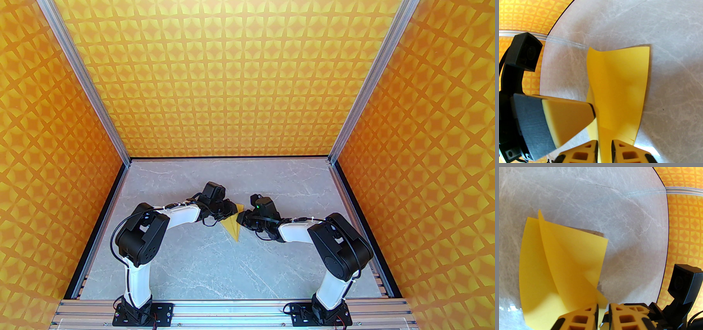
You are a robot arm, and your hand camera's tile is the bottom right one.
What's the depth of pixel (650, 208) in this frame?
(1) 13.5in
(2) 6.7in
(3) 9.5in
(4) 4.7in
(3)
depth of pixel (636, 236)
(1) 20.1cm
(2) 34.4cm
(1)
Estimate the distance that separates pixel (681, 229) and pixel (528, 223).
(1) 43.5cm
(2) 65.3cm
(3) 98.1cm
(2)
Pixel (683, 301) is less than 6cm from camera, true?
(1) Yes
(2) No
(2)
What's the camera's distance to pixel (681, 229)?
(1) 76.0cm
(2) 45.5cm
(2)
